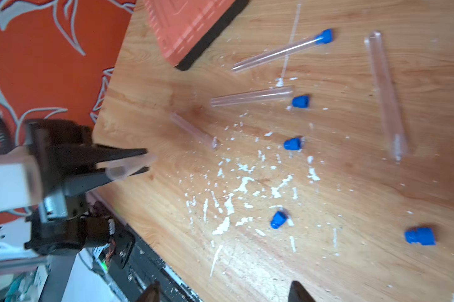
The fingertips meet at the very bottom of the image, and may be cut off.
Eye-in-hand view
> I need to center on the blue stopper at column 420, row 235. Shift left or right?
right
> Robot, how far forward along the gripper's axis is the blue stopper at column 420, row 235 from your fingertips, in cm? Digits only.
9.4
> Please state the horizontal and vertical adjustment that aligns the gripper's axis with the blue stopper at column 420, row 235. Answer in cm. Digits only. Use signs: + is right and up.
[18.8, -5.1]
